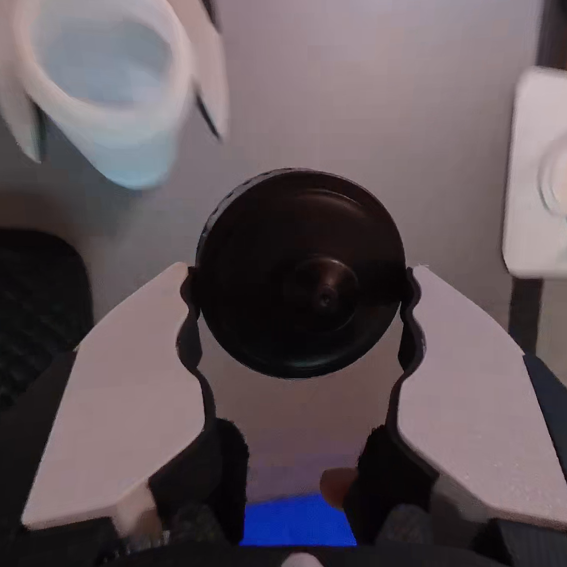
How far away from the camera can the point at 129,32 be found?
0.206 metres

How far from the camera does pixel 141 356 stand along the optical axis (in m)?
0.090

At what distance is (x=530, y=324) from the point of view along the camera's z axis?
49.9 cm

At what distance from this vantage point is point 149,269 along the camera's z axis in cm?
37.6

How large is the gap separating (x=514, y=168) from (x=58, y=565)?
52.6 centimetres

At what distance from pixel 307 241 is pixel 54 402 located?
0.234ft

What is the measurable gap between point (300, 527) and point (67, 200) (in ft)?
1.163

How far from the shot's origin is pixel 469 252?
0.463m

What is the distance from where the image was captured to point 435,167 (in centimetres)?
43.9

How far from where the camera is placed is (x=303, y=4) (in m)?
0.384

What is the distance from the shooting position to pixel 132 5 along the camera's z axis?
0.183 m

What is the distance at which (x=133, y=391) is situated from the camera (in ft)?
0.265

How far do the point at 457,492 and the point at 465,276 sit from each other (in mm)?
443

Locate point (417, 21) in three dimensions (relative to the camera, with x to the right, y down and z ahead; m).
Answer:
(0.135, -0.260, 0.415)

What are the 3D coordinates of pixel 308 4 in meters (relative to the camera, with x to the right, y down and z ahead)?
(0.024, -0.254, 0.386)

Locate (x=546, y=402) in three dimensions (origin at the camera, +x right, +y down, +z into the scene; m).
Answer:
(0.050, 0.023, 0.077)
